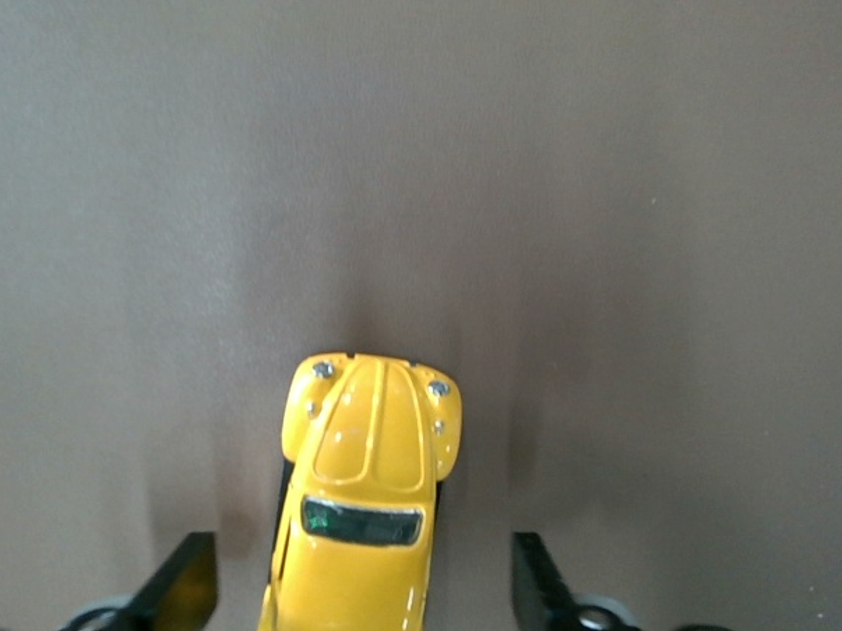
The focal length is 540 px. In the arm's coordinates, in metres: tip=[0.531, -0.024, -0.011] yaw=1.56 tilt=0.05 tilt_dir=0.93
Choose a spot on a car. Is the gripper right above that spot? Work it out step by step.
Car: pixel (365, 531)
Where the gripper would land: (365, 545)
Error right in the picture: about 0.001 m
Error up in the picture: about 0.020 m
Picture right, in the arm's axes = (cos(yaw), sin(yaw)) = (cos(1.56), sin(1.56)) = (0.011, 1.000)
Picture up, in the arm's axes = (-sin(yaw), cos(yaw)) = (-1.000, 0.011)
Move = error right * picture right + error up * picture up = 0.001 * (0.011, 1.000) + 0.020 * (-1.000, 0.011) = (-0.020, 0.001) m
Goal = tip + move = (0.531, -0.024) + (-0.020, 0.001) = (0.511, -0.023) m
Distance to move = sqrt((-0.020)^2 + 0.001^2) = 0.02002 m
Lined up (within 0.02 m)? 0.02002 >= 0.02, so no
